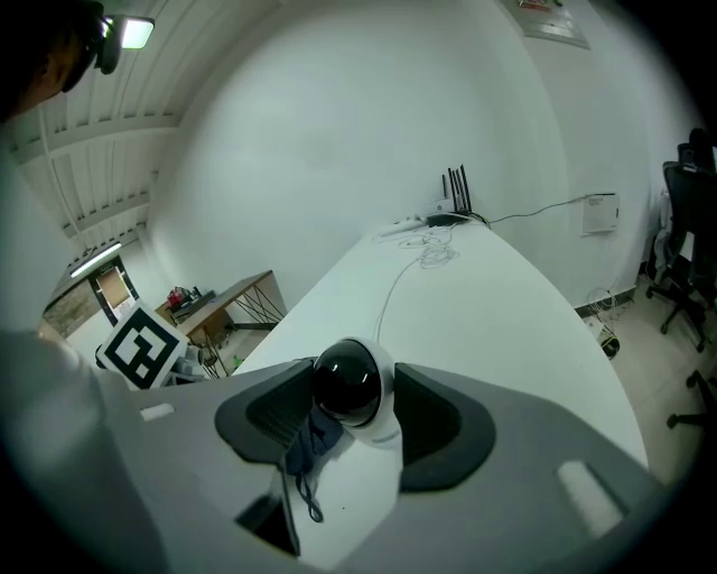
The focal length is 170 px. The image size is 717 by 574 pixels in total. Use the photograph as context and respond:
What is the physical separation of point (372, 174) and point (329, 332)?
886 millimetres

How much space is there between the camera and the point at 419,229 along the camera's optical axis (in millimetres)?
734

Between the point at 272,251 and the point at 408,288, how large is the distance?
126.0 cm

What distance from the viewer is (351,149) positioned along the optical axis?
31.82 inches

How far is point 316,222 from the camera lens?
42.58 inches

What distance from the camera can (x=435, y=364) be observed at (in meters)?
0.191

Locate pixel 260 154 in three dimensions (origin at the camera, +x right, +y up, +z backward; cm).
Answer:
(-67.5, 90.0, -92.9)

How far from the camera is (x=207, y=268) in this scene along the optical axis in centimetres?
166.0

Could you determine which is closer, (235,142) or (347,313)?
(347,313)

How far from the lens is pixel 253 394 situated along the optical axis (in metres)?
0.062

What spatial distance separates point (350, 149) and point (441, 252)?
31.61 inches

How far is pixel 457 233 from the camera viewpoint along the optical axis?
0.532 m

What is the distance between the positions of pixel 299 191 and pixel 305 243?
0.367 m

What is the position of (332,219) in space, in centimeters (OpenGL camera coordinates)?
(-15.6, 40.3, -104.3)

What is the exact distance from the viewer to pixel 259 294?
149.4 cm

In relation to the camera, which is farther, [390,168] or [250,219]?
[250,219]

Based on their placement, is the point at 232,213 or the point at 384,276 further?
the point at 232,213

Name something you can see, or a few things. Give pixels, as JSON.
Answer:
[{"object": "black router", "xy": [456, 193]}]
